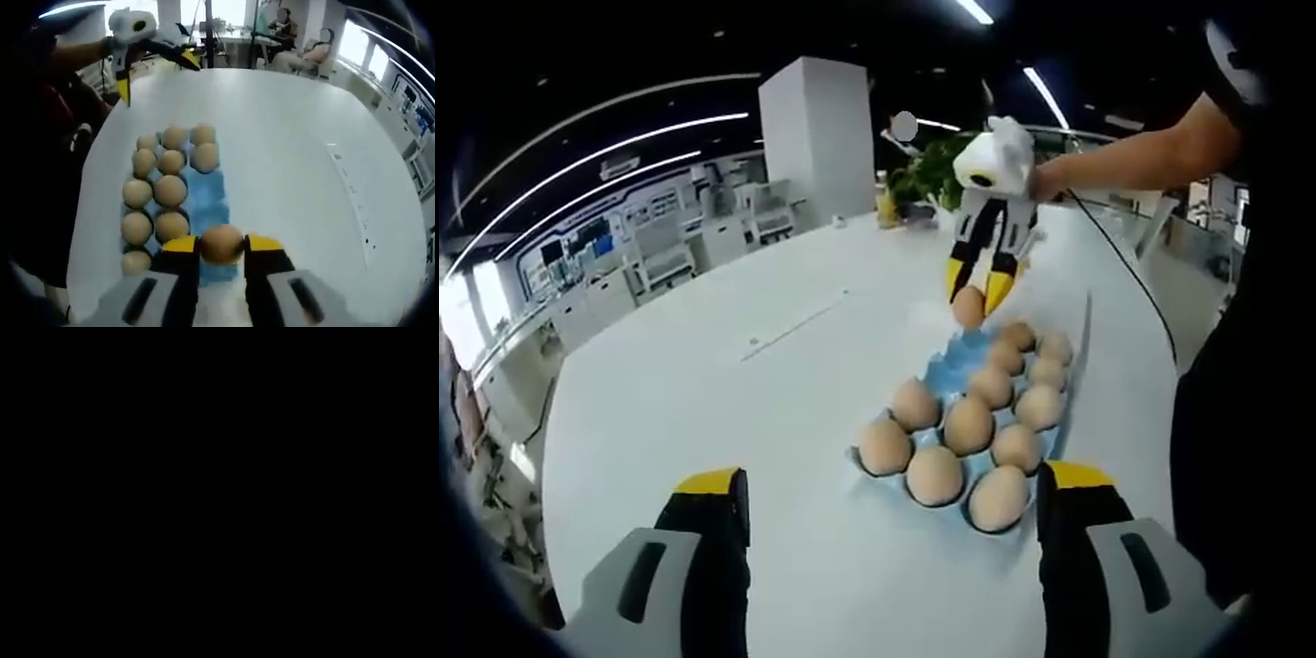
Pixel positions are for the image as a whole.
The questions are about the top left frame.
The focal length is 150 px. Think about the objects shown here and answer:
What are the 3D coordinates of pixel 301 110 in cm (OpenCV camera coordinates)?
(24.4, -15.6, 37.1)

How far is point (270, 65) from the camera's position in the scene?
5.725 feet

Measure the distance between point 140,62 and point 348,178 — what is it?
191.10 inches

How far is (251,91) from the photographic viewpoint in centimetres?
41.5

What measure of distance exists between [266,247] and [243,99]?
37.9 cm

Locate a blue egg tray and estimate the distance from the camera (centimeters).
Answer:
(207, 196), 19.2 centimeters

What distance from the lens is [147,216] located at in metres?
0.162

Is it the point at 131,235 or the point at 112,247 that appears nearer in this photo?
the point at 131,235

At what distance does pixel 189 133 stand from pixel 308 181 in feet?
0.748

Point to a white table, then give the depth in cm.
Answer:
(293, 152), 27.1 cm

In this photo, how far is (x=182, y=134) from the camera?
0.772 ft

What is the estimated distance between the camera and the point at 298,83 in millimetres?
495

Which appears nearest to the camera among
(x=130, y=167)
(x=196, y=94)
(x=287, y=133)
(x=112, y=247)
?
(x=112, y=247)

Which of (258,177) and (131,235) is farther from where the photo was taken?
(258,177)

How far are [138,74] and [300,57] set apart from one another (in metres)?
3.088

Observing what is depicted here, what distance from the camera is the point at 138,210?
6.63 inches

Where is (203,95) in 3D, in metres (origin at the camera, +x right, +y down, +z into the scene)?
(-0.040, -0.188, 0.391)

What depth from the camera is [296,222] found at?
0.191 metres

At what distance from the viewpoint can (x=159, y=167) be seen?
7.91 inches
